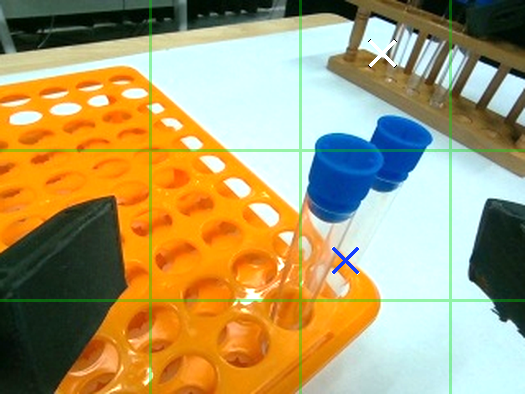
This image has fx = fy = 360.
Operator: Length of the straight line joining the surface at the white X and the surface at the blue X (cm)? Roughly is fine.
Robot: approximately 45 cm
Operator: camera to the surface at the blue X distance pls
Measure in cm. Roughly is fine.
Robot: approximately 14 cm
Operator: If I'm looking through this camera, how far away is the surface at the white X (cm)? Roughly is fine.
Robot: approximately 50 cm
